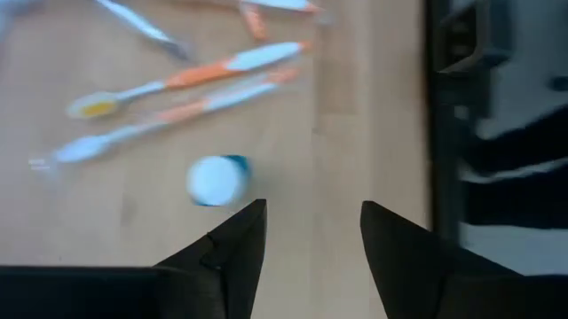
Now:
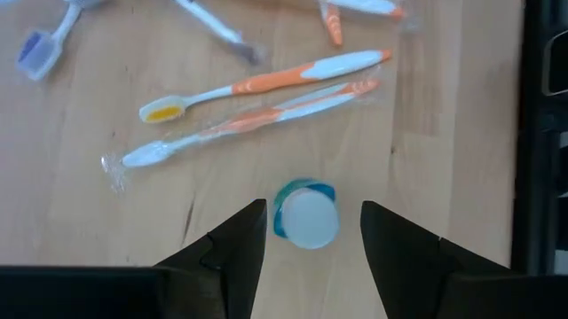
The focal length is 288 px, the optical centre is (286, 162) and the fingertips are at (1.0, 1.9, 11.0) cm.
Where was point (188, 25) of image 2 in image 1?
[114, 25]
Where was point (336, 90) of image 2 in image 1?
[259, 80]
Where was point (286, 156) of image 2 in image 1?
[217, 142]
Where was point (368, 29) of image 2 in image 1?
[286, 24]
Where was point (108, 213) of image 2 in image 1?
[43, 209]
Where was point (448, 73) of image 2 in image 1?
[360, 59]
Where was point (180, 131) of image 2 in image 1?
[113, 125]
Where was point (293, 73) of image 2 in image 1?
[218, 66]
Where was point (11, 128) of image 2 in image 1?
out of view
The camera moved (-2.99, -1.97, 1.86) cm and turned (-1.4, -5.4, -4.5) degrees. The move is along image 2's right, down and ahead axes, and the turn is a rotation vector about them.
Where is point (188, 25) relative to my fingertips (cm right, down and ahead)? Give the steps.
In image 1: (114, 25)
Lens distortion: small
Without the rotation = (114, 25) rotated by (1.4, 5.4, 4.5) degrees = (158, 11)
Shift in x = 158 - 188 = -30 px
Pixels from centre = 158 - 286 = -128 px
Depth = (focal length · move right - pixels from centre · move ahead) / shift = (288 · (-2.99) - (-128) · 1.86) / (-30) = (-861.12 - (-238.08)) / (-30) = -623.04 / (-30) = 20.8 cm
Right of the camera ≈ -7.2 cm
Down from the camera ≈ -10.0 cm
Offset = (right, down, depth) - fingertips = (-7.2, -10.0, 20.8) - (1.0, 1.9, 11.0) = (-8.2, -11.9, 9.8) cm
Between the fingers? no
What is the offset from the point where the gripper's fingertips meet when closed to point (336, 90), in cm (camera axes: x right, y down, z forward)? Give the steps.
In image 1: (259, 80)
Lens distortion: small
Without the rotation = (259, 80) rotated by (1.4, 5.4, 4.5) degrees = (293, 72)
Shift in x = 293 - 336 = -43 px
Pixels from centre = 293 - 286 = 7 px
Depth = (focal length · move right - pixels from centre · move ahead) / shift = (288 · (-2.99) - 7 · 1.86) / (-43) = (-861.12 - 13.02) / (-43) = -874.14 / (-43) = 20.3 cm
Right of the camera = (x - centre x) · depth / focal length = (336 - 286) · 20.3 / 288 = 3.5 cm
Down from the camera = (y - centre y) · depth / focal length = (90 - 162) · 20.3 / 288 = -5.1 cm
Offset = (right, down, depth) - fingertips = (3.5, -5.1, 20.3) - (1.0, 1.9, 11.0) = (2.5, -7.0, 9.3) cm
Between the fingers? no
